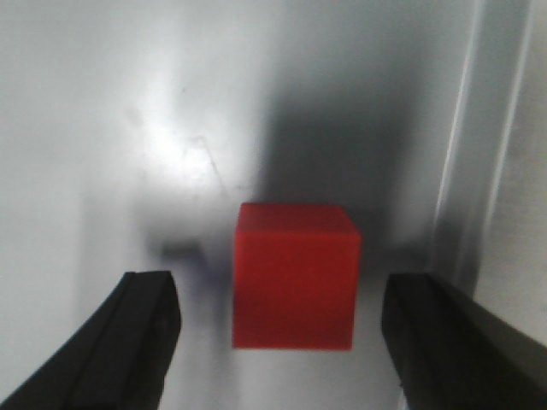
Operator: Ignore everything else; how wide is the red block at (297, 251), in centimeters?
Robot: 3.4 cm
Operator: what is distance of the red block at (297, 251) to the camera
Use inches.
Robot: 4.6 in
